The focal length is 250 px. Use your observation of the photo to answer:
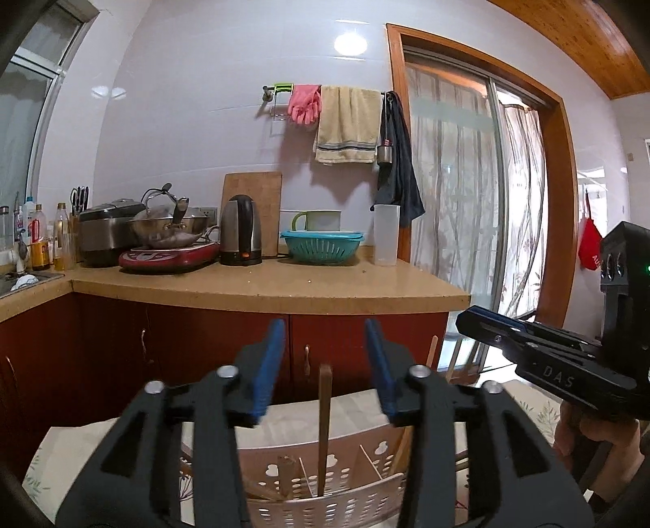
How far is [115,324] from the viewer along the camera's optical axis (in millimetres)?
494

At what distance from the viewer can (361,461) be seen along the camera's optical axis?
192 millimetres

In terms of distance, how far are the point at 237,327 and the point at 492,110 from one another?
1.789 meters

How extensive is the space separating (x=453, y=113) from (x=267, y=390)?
66.61 inches

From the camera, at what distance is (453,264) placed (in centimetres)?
133.0

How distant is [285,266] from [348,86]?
2.594 feet

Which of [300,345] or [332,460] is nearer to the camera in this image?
[332,460]

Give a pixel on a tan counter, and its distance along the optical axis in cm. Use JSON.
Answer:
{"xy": [264, 284], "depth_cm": 56.4}

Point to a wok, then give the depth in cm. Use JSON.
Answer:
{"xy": [170, 227], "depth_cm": 62.6}

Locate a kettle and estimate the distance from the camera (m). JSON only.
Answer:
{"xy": [240, 229], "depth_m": 0.746}

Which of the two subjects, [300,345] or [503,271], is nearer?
[300,345]

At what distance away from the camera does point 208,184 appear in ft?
3.215

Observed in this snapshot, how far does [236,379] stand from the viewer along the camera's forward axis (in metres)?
0.076

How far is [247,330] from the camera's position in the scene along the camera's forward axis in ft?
1.667

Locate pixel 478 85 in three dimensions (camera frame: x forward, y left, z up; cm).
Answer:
(111.8, -102.5, 118.0)

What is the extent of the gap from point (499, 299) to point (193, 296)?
158.7 cm

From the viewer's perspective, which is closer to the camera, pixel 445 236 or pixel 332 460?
pixel 332 460

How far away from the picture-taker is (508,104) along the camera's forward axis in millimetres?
1183

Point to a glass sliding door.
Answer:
(467, 195)

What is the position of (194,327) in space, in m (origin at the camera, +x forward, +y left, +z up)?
(0.502, 0.297, -0.148)

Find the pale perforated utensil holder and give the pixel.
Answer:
(337,501)

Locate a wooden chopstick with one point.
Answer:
[324,422]

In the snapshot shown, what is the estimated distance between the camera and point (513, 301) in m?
1.414
